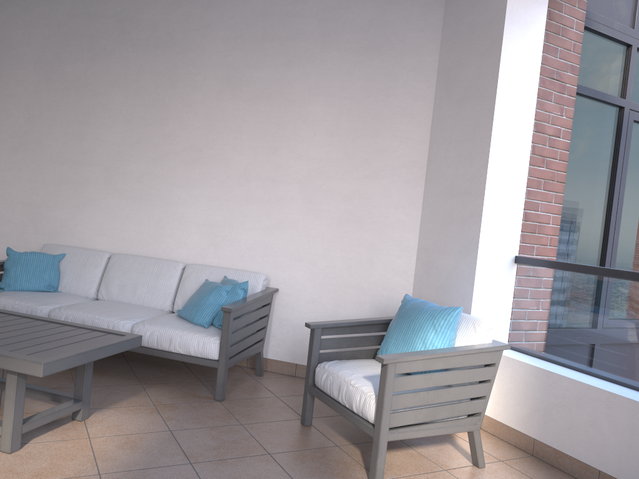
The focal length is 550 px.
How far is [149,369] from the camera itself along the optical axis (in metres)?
3.97

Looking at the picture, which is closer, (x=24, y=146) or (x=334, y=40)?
(x=334, y=40)

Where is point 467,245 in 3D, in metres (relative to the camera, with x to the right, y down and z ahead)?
(0.93, 0.04, 3.49)

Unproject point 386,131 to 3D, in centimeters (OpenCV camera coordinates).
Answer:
(48, -77, 398)

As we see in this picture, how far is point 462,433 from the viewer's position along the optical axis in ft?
11.0

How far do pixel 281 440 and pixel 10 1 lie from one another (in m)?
4.54

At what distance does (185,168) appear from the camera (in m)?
4.44

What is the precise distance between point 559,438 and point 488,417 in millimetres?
510

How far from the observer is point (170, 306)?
4.15m

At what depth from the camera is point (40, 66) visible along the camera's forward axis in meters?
4.84

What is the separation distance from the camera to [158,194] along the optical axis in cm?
451

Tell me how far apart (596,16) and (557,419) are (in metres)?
3.00

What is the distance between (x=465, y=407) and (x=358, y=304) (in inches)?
54.4

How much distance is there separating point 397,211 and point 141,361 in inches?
86.8

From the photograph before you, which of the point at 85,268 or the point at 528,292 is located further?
the point at 85,268

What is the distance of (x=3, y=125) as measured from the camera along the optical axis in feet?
16.3

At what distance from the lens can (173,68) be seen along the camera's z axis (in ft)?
14.7

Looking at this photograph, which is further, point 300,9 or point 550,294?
point 300,9

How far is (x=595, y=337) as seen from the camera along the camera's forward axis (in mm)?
3057

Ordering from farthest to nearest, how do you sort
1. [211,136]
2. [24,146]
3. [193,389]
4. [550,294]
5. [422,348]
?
[24,146]
[211,136]
[193,389]
[550,294]
[422,348]

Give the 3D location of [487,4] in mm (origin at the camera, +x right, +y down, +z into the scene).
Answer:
(1063, -1489, 3497)

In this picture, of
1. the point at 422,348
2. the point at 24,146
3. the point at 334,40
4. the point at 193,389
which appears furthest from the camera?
the point at 24,146

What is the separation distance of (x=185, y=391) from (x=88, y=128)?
249cm
